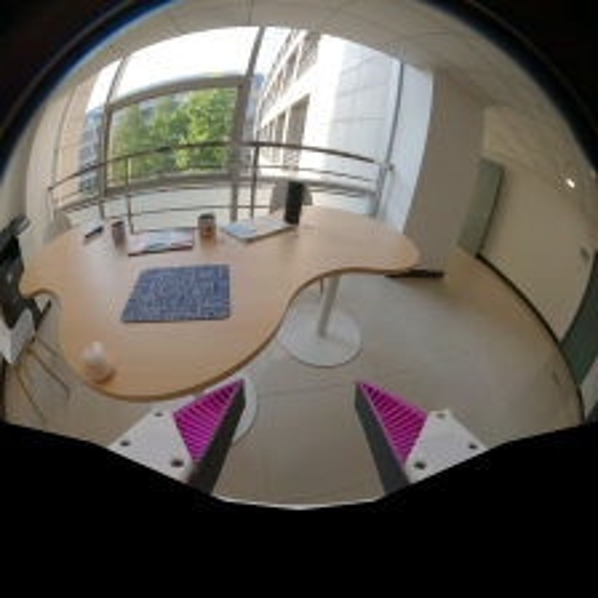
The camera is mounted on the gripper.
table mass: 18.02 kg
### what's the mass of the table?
The table's mass is 18.02 kg.

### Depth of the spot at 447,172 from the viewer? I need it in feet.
Approximately 5.8 feet

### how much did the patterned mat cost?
Can't tell from a photo.

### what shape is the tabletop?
It's an irregular, wavy shape with rounded, curving edges.

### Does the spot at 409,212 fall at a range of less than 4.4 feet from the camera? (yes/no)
No

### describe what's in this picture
A fisheye view of a room with a table holding a mat, cups and some flat printed items by a large window, with two magenta-lined gripper fingers in the foreground.

